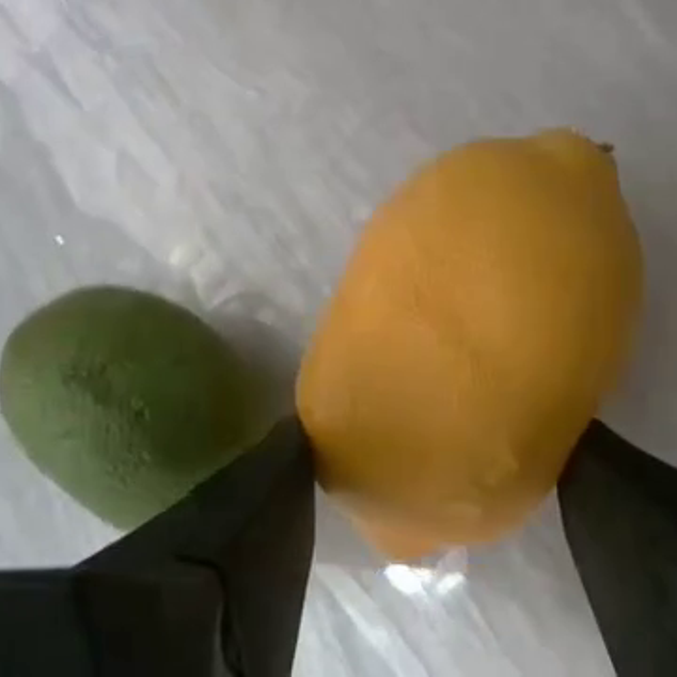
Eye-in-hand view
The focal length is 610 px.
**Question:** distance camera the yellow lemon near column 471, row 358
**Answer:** 8.3 cm.

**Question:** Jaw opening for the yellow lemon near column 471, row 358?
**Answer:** 4.4 cm.

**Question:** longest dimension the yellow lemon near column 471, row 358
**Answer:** 7.3 cm.

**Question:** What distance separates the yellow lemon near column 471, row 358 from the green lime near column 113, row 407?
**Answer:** 6.4 cm.

